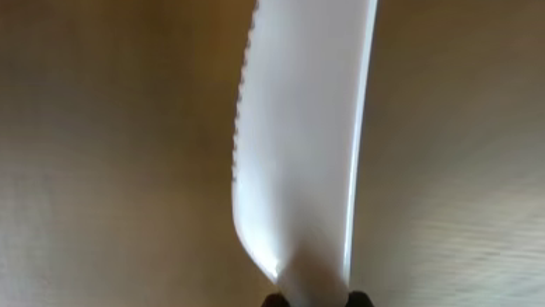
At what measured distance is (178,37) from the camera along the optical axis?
10.5 centimetres

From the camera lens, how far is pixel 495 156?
0.118 m

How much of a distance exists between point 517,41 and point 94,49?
100 millimetres

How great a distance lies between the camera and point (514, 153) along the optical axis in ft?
0.386

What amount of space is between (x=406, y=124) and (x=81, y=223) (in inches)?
3.40

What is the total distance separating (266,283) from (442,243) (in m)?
0.052

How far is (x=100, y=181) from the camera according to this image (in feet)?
0.382

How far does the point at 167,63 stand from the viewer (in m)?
0.107

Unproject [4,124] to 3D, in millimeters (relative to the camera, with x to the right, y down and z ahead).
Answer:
(-61, -7, 111)

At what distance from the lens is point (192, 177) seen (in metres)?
0.117

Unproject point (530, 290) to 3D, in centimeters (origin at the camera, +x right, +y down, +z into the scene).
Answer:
(8.1, 4.3, 13.4)

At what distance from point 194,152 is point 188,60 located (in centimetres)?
2.2

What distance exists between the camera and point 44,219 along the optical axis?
12.0 cm

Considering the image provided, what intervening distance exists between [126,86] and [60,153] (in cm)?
2.3

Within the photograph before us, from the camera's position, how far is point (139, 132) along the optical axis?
0.112 m

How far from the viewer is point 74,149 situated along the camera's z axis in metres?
0.113

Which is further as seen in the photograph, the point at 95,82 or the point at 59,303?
the point at 59,303

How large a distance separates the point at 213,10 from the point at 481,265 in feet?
0.339

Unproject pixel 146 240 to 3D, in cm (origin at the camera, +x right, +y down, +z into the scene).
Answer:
(-3.2, 2.3, 12.3)
